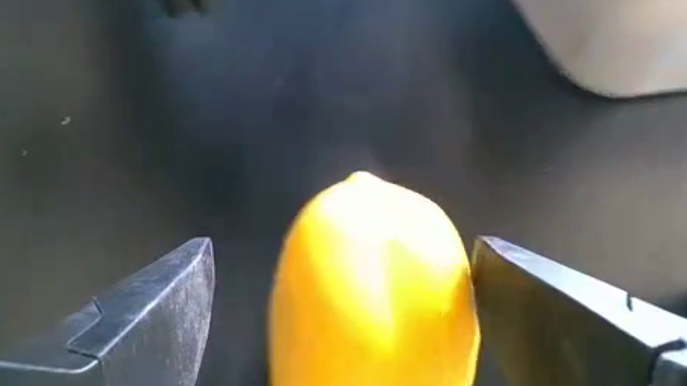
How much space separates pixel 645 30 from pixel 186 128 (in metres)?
0.171

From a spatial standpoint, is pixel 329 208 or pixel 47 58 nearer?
pixel 329 208

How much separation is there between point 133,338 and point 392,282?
0.179 feet

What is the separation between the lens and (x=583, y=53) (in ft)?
0.672

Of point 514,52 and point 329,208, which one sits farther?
point 514,52

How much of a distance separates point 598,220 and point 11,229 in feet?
0.645

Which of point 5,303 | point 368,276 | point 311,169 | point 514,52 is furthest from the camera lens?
point 514,52

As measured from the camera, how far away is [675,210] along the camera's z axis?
0.194 m

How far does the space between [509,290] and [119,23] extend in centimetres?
17.5

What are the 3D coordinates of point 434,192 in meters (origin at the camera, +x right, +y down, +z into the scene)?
(0.032, 0.000, 0.176)

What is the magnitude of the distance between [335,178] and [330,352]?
3.11 inches

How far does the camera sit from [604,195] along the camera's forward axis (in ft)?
0.627

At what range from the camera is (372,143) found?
181 mm

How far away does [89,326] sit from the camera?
64 mm

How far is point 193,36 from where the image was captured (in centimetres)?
19.1

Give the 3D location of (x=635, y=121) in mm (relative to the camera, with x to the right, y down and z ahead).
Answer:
(123, -31, 215)

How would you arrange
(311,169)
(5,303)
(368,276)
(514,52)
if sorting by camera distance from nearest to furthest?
(368,276) < (5,303) < (311,169) < (514,52)

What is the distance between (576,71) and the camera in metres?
0.212

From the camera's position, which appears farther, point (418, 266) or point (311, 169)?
point (311, 169)

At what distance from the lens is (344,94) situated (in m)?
0.191

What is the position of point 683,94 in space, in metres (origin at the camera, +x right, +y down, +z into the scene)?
(0.152, -0.045, 0.230)

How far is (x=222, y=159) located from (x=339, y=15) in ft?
0.298

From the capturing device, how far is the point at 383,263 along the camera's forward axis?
4.13 inches
